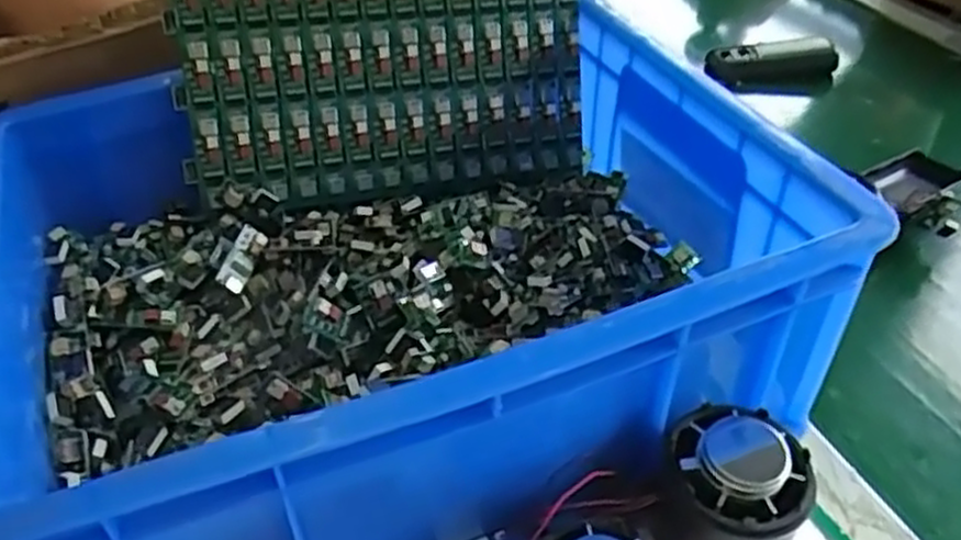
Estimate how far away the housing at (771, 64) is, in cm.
72.5
